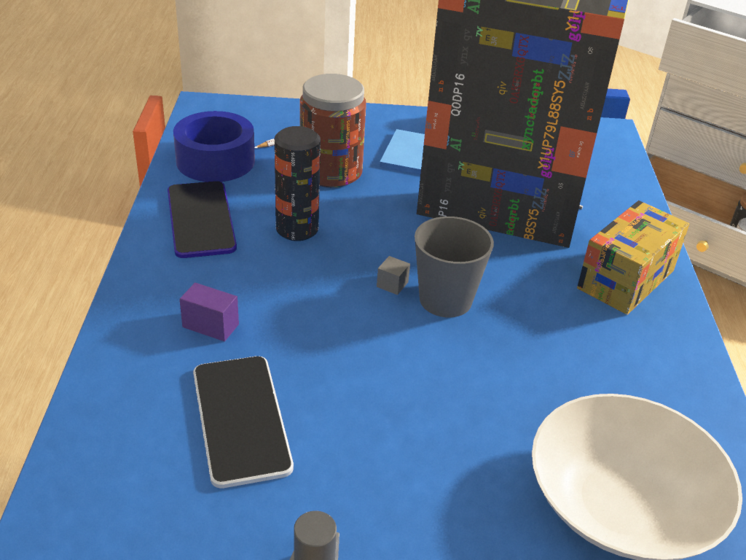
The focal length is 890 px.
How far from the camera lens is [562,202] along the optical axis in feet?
3.53

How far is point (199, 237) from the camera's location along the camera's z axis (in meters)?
1.07

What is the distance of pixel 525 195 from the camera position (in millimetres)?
1086

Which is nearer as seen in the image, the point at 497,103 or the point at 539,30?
the point at 539,30

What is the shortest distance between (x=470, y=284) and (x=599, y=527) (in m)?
0.29

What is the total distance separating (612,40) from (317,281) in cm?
41.7

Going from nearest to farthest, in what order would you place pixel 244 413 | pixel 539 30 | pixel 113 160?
pixel 244 413
pixel 539 30
pixel 113 160

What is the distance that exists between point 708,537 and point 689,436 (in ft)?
0.35

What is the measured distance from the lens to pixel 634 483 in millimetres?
825

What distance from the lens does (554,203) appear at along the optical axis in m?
1.08

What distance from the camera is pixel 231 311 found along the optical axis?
3.086 feet

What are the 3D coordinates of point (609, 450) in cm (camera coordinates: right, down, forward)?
(22.5, 16.2, 84.9)

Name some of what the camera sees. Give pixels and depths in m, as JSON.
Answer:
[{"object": "jar", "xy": [336, 125], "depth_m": 1.125}]

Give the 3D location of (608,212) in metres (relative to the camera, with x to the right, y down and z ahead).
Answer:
(0.312, -0.089, 1.180)

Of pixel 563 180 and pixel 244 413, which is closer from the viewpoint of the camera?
pixel 244 413

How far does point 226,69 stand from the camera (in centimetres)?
294.3

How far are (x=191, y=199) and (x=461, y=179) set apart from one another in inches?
13.47

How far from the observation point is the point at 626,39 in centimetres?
351.1
